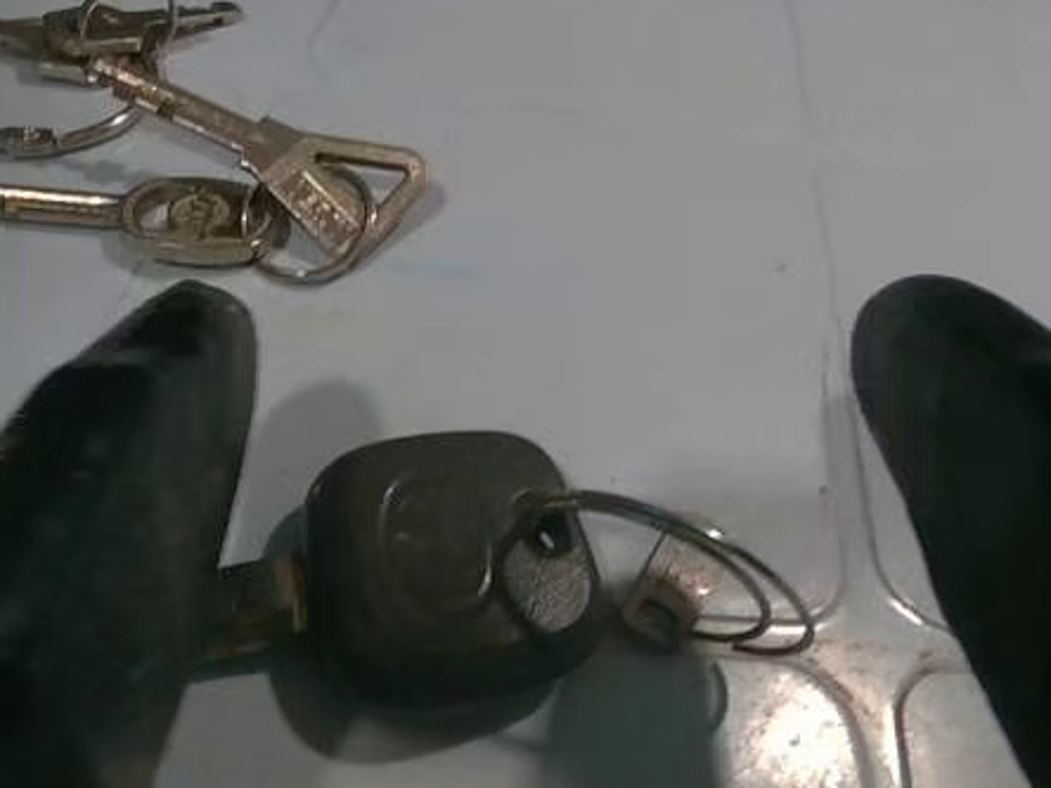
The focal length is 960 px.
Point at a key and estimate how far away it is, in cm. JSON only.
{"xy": [405, 590], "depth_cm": 10.0}
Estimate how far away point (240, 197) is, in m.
0.16
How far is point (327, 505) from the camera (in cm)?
10.6
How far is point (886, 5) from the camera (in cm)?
27.0
